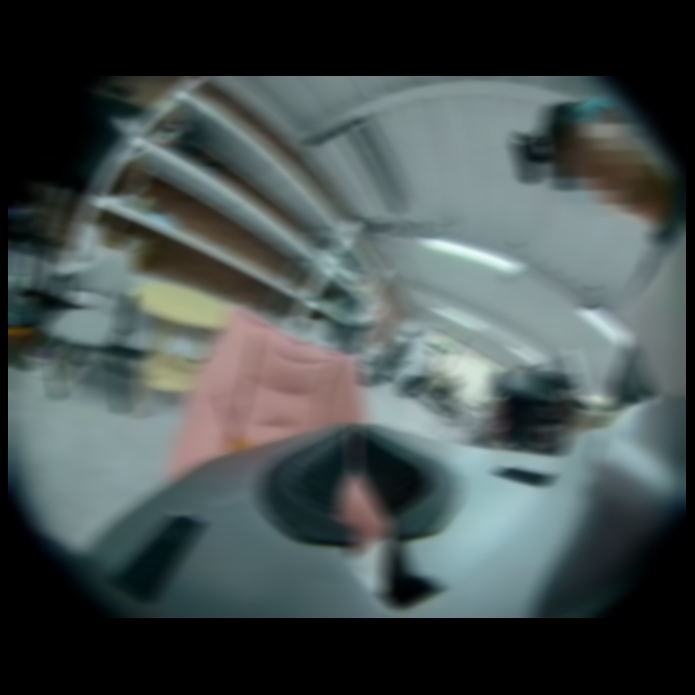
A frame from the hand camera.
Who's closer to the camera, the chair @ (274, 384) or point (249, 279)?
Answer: the chair @ (274, 384)
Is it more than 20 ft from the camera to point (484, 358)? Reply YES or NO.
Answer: NO
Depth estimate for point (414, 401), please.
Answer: around 13.1 ft
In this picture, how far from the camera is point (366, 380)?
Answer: around 7.2 ft
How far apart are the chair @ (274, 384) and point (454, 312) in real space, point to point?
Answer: around 13.6 ft
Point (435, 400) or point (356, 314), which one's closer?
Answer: point (356, 314)
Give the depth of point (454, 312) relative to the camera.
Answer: around 11.2 ft
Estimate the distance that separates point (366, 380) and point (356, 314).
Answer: around 3.2 ft
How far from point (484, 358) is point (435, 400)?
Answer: around 6.6 ft
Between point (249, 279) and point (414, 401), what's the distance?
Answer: around 14.4 ft
